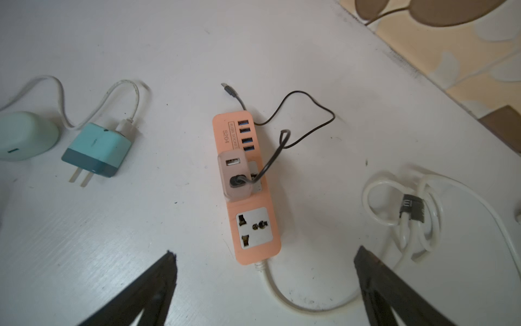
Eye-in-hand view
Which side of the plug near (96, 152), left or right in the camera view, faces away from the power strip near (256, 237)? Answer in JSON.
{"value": "left"}
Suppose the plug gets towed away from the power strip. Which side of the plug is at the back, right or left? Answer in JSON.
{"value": "right"}
